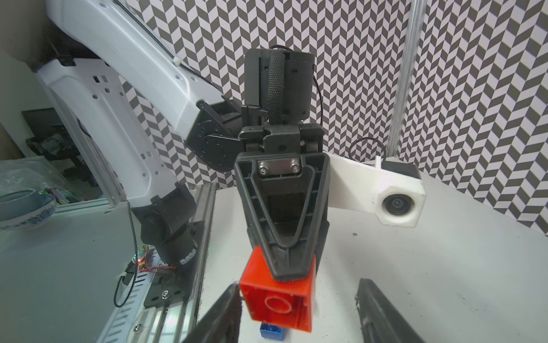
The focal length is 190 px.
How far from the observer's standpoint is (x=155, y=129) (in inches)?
20.86

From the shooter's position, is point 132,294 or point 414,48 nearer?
point 132,294

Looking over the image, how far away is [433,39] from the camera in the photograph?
0.564 m

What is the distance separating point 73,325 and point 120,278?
7.3 cm

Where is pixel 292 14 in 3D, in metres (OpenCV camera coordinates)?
(0.015, -0.408, 0.508)

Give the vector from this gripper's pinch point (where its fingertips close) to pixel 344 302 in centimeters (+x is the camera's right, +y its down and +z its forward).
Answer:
(8.7, 13.4, 21.4)

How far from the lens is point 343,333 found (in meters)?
0.272

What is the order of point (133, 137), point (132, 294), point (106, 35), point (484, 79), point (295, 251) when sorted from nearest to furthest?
point (295, 251), point (106, 35), point (133, 137), point (132, 294), point (484, 79)

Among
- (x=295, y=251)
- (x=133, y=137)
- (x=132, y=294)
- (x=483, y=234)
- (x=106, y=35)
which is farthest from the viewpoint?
(x=483, y=234)

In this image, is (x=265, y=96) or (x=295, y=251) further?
(x=265, y=96)

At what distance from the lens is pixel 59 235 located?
46.7 cm

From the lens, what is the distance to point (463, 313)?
0.285 meters

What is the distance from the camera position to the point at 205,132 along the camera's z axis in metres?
0.213

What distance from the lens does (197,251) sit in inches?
15.65

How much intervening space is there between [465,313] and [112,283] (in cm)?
59.3

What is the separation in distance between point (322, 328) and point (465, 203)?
49.6 centimetres

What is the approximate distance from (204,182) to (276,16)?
0.495 metres

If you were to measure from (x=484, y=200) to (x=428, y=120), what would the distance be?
10.35 inches

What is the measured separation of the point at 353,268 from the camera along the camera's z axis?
0.358m

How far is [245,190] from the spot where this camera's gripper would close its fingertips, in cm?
6.0

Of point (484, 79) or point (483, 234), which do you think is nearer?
point (483, 234)

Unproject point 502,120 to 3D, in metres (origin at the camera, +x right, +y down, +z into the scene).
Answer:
(0.506, -0.130, 0.447)

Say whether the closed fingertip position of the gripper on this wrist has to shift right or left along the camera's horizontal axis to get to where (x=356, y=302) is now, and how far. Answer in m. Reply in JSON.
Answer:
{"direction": "right", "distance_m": 0.102}

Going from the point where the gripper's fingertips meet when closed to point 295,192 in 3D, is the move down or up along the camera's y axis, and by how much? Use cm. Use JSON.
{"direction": "up", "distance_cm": 4.2}

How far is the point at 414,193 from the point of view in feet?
0.462

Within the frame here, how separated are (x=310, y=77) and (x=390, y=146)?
2.324 ft

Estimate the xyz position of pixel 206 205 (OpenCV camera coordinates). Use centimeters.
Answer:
(-22.7, 7.2, 54.2)
